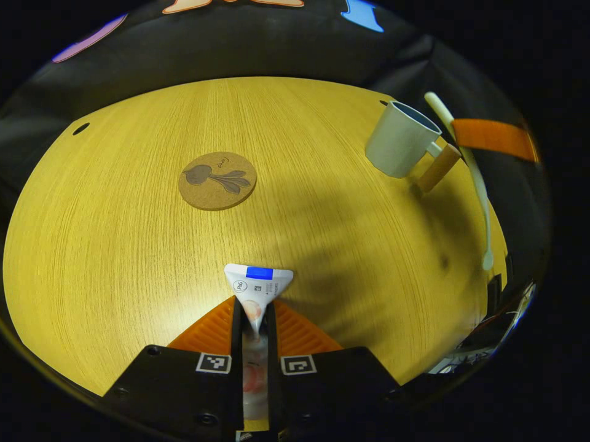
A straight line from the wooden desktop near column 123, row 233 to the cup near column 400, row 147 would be 34.0 centimeters long.
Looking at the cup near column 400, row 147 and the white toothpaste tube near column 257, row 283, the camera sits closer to the white toothpaste tube.
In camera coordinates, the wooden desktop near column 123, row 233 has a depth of 14.4 centimeters.
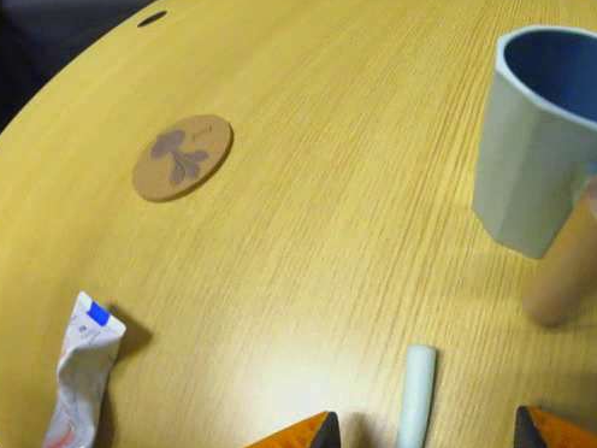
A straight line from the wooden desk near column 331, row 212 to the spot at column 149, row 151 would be 16.8 centimeters long.
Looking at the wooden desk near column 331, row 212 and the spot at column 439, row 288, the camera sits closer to the spot at column 439, row 288.
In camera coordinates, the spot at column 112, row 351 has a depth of 19.1 centimeters.
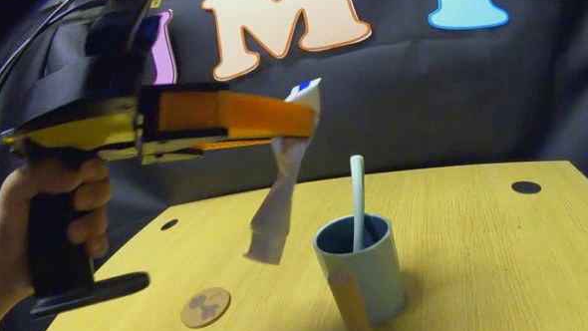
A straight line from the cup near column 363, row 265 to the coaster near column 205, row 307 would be 26.0 centimeters long.
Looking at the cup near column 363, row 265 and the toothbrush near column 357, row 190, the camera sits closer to the cup.
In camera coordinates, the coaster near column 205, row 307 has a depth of 39.0 centimeters.
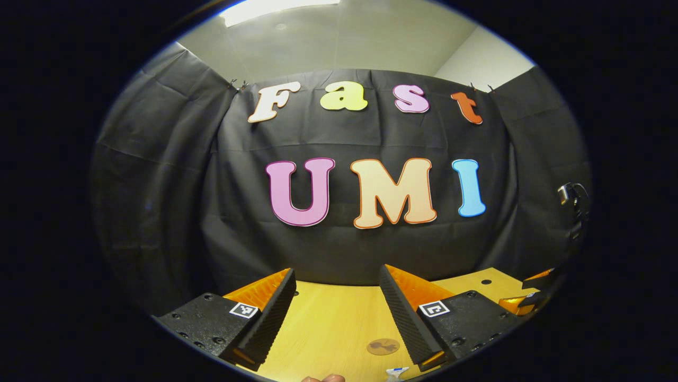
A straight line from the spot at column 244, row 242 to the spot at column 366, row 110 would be 88.8 centimeters long.
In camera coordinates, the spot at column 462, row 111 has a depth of 60.8 centimeters.
